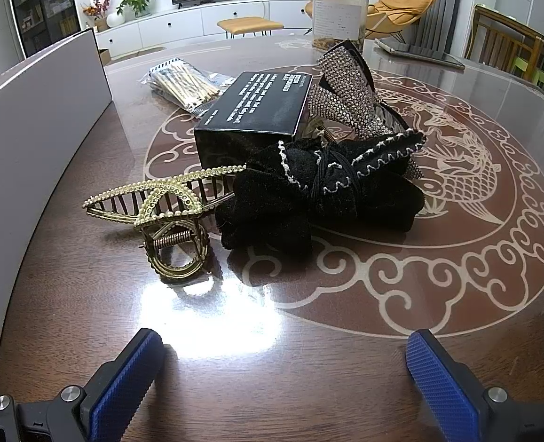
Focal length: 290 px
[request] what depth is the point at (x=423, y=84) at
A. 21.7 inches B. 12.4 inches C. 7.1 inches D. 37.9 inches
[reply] B. 12.4 inches
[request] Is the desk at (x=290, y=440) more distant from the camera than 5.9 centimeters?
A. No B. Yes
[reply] B. Yes
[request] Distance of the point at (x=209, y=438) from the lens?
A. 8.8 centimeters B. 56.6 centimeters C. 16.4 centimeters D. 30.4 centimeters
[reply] A. 8.8 centimeters
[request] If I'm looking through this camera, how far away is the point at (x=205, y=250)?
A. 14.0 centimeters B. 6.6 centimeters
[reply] A. 14.0 centimeters
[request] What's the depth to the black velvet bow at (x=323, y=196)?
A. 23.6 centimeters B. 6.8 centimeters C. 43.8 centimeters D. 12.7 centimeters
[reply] D. 12.7 centimeters
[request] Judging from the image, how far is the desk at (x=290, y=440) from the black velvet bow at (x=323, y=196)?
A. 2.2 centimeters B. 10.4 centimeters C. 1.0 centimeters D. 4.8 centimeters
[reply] B. 10.4 centimeters
